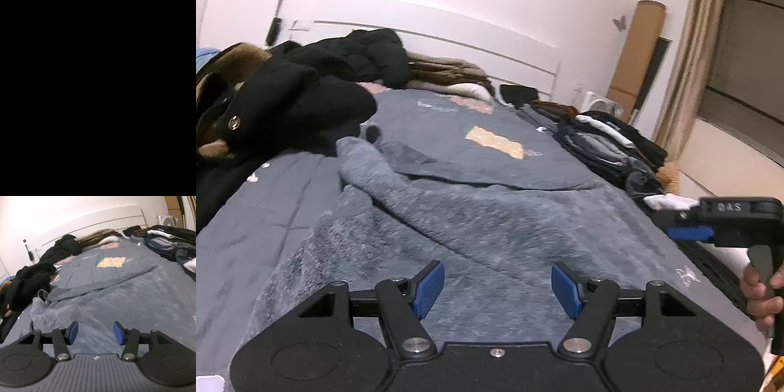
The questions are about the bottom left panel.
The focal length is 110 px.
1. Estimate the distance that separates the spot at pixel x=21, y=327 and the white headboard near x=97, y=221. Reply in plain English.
I get 64 inches.
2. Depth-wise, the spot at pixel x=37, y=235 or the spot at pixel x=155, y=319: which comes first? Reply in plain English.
the spot at pixel x=155, y=319
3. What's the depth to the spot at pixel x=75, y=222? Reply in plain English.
56 inches, roughly.
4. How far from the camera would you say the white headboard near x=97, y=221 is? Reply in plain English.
Around 56 inches.
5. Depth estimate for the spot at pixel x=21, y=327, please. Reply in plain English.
It's about 17 inches away.
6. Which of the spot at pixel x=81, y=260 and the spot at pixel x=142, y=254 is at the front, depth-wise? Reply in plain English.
Pretty sure it's the spot at pixel x=142, y=254.
